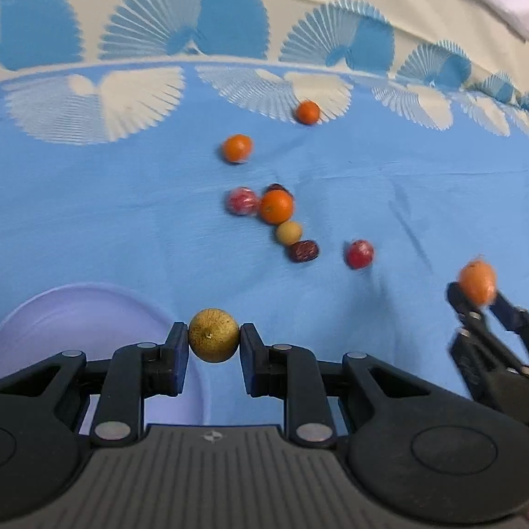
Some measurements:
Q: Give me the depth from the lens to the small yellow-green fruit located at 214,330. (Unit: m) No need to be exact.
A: 0.13m.
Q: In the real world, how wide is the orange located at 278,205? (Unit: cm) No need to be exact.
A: 4cm.
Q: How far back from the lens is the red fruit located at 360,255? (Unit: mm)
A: 349mm.
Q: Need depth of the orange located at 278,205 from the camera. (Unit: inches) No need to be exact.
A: 14in.
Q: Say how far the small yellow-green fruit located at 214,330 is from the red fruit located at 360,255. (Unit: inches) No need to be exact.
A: 11in.
